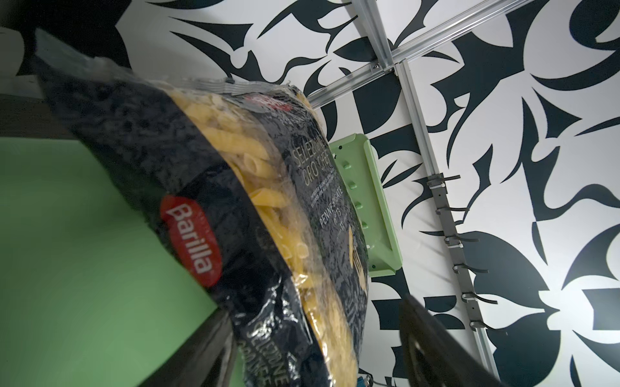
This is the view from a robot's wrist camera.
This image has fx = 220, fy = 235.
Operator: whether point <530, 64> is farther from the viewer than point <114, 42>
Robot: Yes
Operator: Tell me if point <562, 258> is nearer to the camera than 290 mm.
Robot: No
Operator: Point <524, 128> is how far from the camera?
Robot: 505 mm
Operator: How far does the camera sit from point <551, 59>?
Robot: 471 mm
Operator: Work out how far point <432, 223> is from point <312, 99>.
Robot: 496 mm
